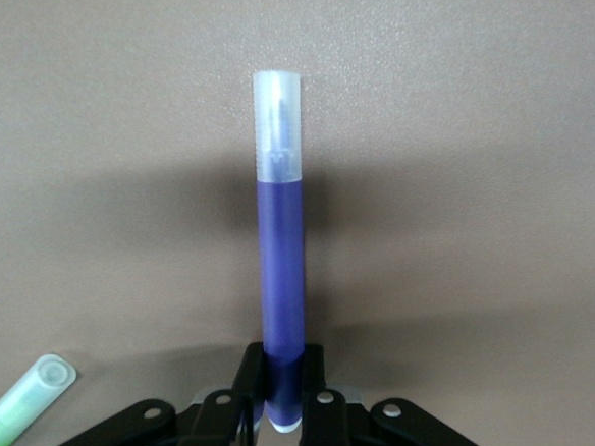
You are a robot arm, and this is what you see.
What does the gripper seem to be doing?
gripping a marker

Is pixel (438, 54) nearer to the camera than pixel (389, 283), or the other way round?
Pixel (438, 54)

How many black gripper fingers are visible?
two

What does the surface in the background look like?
a plain greyish-beige surface

